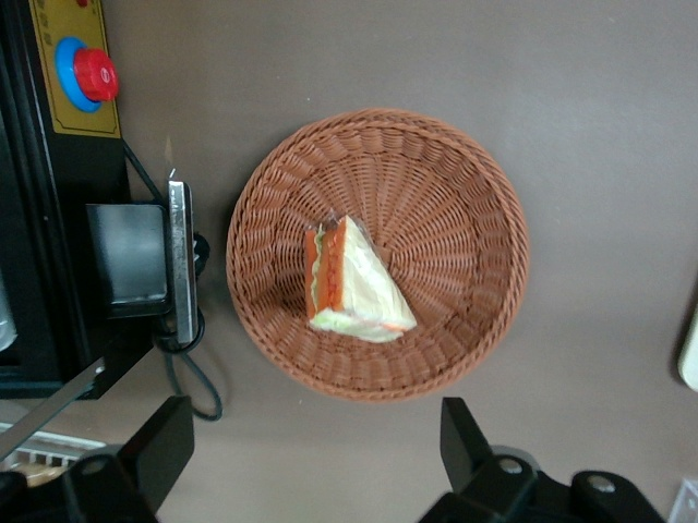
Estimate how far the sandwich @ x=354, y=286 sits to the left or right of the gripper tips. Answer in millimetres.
Best guess: 16 millimetres to the right.
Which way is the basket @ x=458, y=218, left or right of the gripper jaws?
Right, no doubt.
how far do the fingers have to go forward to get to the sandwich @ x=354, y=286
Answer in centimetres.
20.2 centimetres more.
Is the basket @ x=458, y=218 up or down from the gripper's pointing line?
You'd move up.
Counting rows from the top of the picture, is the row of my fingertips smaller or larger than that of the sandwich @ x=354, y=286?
The row number is larger for the fingertips.
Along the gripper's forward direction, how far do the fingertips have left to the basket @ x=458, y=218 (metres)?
About 0.285 metres, forward only.
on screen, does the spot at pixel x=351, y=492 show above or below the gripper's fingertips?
In the photo, the spot at pixel x=351, y=492 is below the gripper's fingertips.
